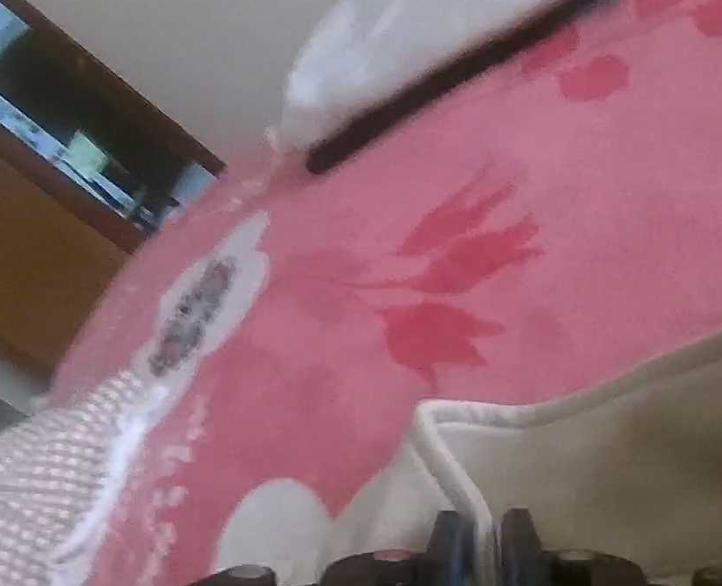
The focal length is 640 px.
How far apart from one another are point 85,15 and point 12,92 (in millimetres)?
818

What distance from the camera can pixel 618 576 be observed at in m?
0.080

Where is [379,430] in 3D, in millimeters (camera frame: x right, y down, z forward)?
(7, 58, 272)

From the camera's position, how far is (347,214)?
0.444 meters

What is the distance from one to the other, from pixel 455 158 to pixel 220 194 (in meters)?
0.508

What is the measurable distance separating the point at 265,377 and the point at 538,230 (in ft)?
0.626

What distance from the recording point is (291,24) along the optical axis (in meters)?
1.505

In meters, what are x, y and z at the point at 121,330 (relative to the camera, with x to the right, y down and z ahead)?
(-0.322, 0.043, 0.832)

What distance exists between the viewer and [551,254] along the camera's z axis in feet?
0.846

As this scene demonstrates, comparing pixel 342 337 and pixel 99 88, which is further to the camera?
pixel 99 88

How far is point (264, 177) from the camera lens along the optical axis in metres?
0.700

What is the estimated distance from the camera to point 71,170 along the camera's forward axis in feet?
7.727

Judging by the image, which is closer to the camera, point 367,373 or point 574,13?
point 367,373

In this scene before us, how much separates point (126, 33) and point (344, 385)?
1.696 meters

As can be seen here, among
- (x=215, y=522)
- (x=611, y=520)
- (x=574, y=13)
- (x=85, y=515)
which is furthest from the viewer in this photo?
(x=85, y=515)

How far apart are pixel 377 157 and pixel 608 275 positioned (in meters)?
0.280

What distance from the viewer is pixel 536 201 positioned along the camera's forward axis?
11.42 inches

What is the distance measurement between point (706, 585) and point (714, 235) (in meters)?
0.155

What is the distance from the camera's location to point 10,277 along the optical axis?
6.513 feet

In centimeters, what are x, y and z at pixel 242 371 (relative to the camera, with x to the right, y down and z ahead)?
(-7.8, 5.0, 41.9)

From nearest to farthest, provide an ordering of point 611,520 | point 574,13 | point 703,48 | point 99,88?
point 611,520 → point 703,48 → point 574,13 → point 99,88

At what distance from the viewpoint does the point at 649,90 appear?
0.279 m

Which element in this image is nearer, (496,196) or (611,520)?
(611,520)
